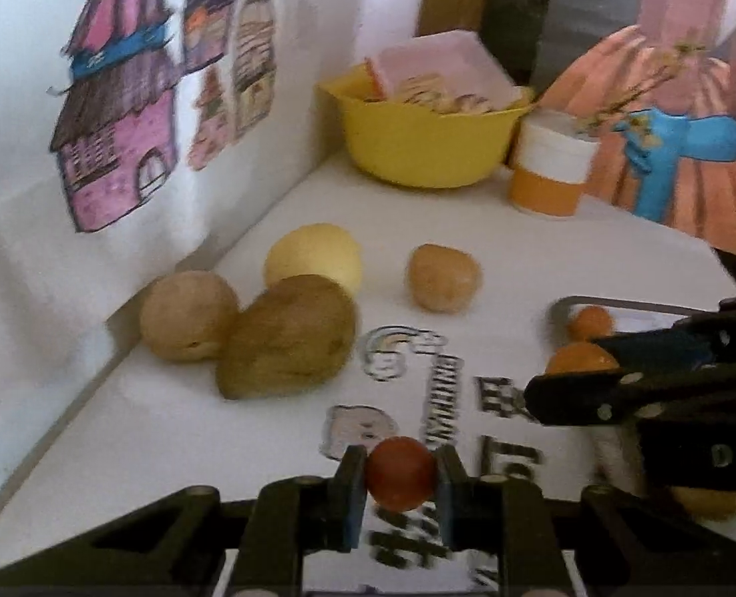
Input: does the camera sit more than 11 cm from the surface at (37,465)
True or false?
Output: True.
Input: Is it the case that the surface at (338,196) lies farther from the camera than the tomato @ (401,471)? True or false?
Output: True.
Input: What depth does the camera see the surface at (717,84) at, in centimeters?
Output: 63 cm.
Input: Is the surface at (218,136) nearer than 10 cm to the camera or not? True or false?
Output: False.
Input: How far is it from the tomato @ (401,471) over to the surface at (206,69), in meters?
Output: 0.22 m.
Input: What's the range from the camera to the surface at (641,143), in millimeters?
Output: 732 mm.
